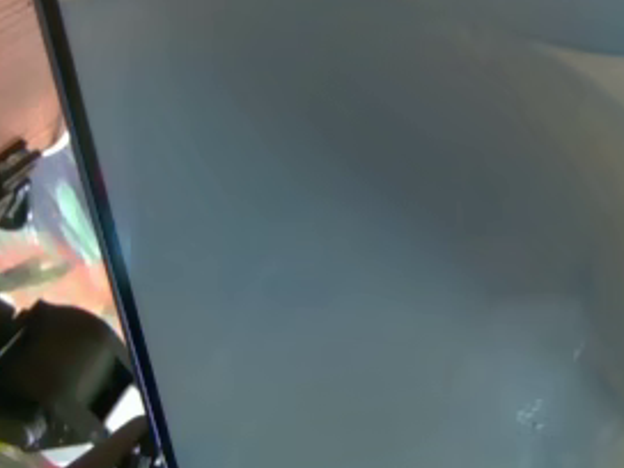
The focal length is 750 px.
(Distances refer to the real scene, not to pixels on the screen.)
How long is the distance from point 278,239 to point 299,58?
0.061 ft

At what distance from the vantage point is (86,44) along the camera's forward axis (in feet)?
0.23

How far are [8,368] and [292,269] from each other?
43.9cm

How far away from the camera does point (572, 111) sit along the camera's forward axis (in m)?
0.06

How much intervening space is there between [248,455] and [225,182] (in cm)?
3.5

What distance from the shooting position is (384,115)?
0.222 ft

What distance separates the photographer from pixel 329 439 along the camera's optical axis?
0.09m

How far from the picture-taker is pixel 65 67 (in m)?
0.07

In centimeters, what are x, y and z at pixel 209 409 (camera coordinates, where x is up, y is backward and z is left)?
(-2.0, -8.8, 1.1)

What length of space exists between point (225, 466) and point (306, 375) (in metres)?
0.02

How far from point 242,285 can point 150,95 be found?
2.1cm

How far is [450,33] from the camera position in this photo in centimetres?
6.3

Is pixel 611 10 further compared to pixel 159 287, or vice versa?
pixel 159 287

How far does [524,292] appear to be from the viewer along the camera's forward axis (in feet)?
0.24

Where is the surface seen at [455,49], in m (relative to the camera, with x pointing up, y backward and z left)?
(0.016, -0.064, -0.013)

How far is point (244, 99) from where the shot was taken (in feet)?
0.23

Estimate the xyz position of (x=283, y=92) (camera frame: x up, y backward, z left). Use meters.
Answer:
(0.013, -0.068, 0.002)

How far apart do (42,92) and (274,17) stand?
0.56 m

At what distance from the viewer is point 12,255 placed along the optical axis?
51.14 inches
